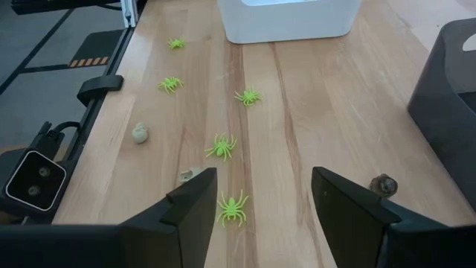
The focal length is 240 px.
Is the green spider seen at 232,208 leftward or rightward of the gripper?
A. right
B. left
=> B.
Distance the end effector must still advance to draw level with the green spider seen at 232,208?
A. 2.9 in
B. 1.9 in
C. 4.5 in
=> A.
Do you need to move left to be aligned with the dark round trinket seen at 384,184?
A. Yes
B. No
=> B.
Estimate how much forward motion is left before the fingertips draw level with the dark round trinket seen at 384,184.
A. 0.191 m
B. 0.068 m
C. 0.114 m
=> B.
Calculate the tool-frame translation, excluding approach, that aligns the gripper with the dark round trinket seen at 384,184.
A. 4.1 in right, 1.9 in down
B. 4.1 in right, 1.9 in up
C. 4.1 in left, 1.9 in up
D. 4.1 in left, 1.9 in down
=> A.
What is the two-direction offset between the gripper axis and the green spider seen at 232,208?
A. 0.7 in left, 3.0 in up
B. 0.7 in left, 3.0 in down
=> B.
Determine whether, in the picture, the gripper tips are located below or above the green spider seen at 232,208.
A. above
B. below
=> A.
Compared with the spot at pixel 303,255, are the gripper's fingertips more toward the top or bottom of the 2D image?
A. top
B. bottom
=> A.
